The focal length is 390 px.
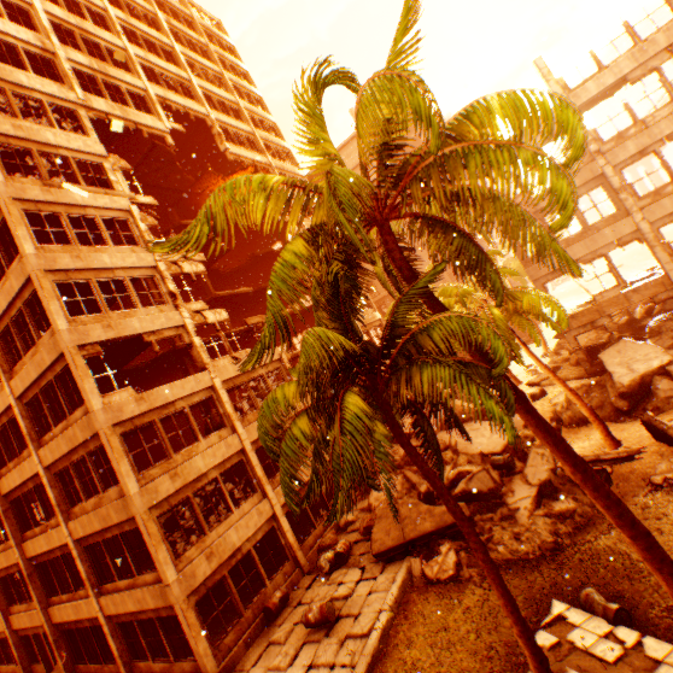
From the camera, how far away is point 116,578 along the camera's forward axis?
14376 mm

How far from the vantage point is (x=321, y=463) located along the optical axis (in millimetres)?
7211

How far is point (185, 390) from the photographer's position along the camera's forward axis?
51.7 ft

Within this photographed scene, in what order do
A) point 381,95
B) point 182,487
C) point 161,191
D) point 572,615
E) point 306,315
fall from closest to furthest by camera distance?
point 381,95
point 572,615
point 182,487
point 161,191
point 306,315

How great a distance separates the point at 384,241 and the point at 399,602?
35.9ft

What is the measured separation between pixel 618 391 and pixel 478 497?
7.31m

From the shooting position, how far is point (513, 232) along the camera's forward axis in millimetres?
7326

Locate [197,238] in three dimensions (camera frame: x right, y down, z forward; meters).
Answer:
(-2.38, -1.69, 6.45)

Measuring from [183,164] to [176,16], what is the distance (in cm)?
1304

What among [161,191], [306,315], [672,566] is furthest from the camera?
[306,315]

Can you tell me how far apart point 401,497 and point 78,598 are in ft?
45.4

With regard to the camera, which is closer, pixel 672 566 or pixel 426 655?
pixel 672 566

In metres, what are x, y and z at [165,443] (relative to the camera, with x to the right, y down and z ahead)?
(-6.33, 3.89, 14.34)

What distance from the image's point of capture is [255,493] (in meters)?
16.5

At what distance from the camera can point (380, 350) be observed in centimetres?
647

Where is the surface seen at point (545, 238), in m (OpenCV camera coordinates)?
(4.25, -2.03, 7.86)

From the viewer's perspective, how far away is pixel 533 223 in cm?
759

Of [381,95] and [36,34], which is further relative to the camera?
[36,34]

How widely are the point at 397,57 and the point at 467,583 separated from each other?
13.3 meters

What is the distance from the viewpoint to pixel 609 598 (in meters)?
9.77

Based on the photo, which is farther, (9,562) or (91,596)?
(9,562)

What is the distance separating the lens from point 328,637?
1180 cm

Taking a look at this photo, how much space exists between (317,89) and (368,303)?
27.1 metres
